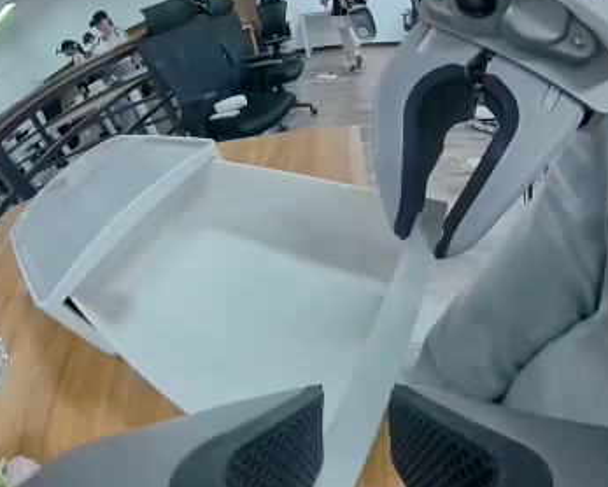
I need to know which is nearer the camera, the surface at (279, 179) or the surface at (195, 70). Reply in plain English. Checking the surface at (279, 179) against the surface at (195, 70), the one with less depth is the surface at (279, 179).
distance from camera to the surface at (494, 472)? No need to be exact. Reply in plain English. From the viewpoint of this photo, the surface at (494, 472) is 4 cm away.
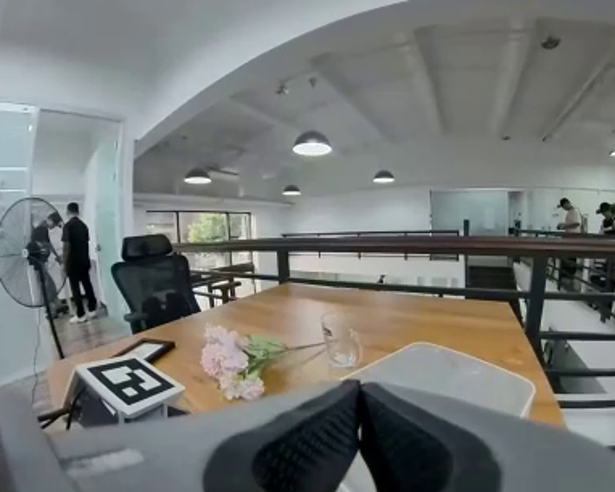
I need to know which is nearer the camera, the surface at (561, 336) or the surface at (430, 369). Reply in plain English. Checking the surface at (561, 336) against the surface at (430, 369), the one with less depth is the surface at (430, 369).
distance from camera to the surface at (240, 114)? No need to be exact. Reply in plain English. From the viewpoint of this photo, the surface at (240, 114) is 426 cm away.
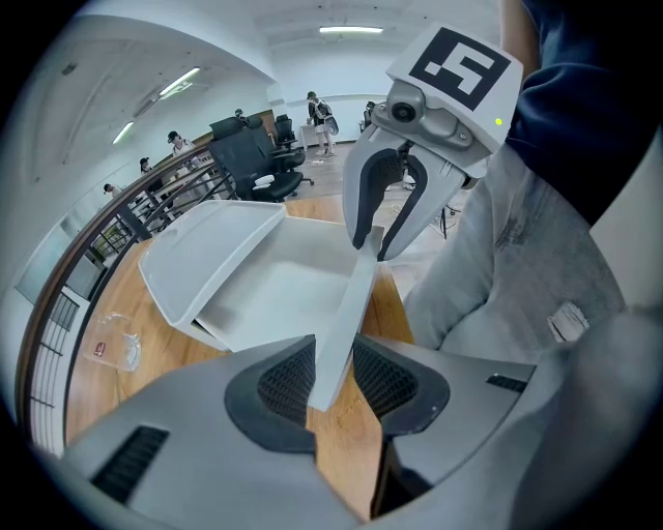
I need to know which is nearer the camera, the surface at (461, 180) or the surface at (332, 190). Reply in plain English. Checking the surface at (461, 180) against the surface at (332, 190), the one with less depth is the surface at (461, 180).
distance from camera to the surface at (313, 221)? No need to be exact. Reply in plain English. From the viewpoint of this photo, the surface at (313, 221) is 20 cm away.
